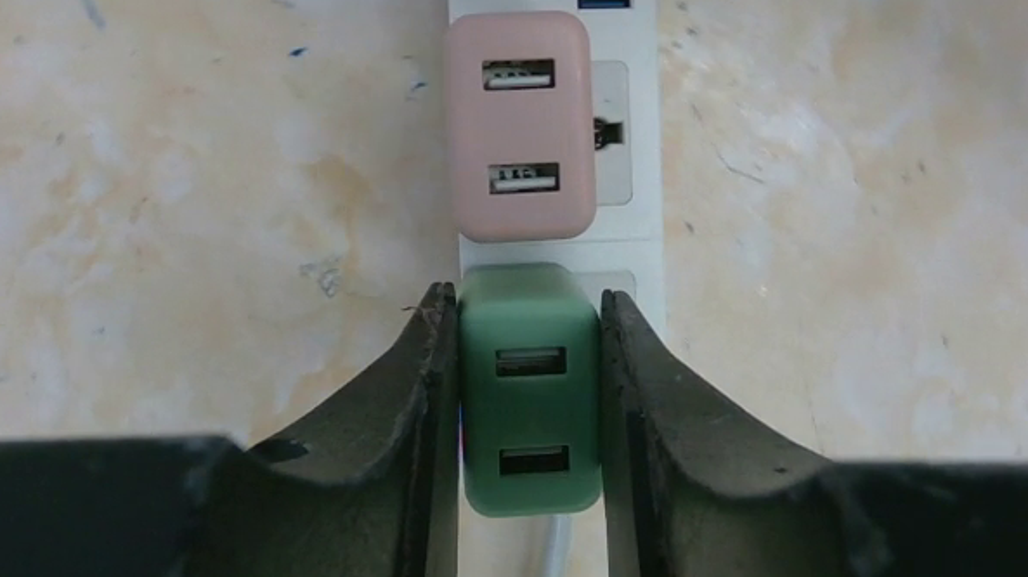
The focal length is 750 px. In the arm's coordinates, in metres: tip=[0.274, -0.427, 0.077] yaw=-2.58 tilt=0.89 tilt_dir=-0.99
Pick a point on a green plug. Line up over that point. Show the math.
Green plug: at (527, 316)
Going straight down, the gripper lands at: (537, 310)
Gap right in the picture ≈ -0.002 m
Gap up in the picture ≈ 0.001 m
Picture right, in the arm's axes = (cos(yaw), sin(yaw)) = (cos(-2.58), sin(-2.58)) = (-0.846, -0.533)
Picture up, in the arm's axes = (-sin(yaw), cos(yaw)) = (0.533, -0.846)
Move = gap right × picture right + gap up × picture up = -0.002 × (-0.846, -0.533) + 0.001 × (0.533, -0.846) = (0.002, 0.000) m
Target = tip + move = (0.274, -0.427) + (0.002, 0.000) = (0.276, -0.427) m
Length of the move = √(0.002² + 0.000²) = 0.002 m
Lined up before the move (within 0.02 m)? 0.002 < 0.02, so yes
